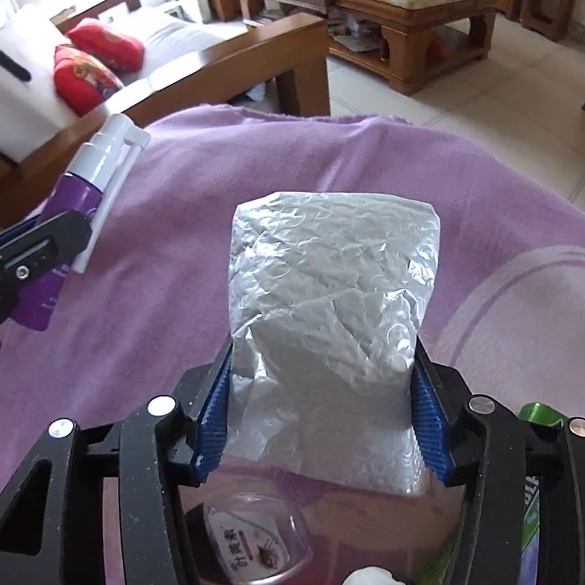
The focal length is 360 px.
Does the silver bubble-wrap pouch have a width larger than 40 mm? Answer yes or no. yes
From this vantage point, how far off is the silver bubble-wrap pouch? 102 mm
How far back from the lens is the purple cloth? 128 mm
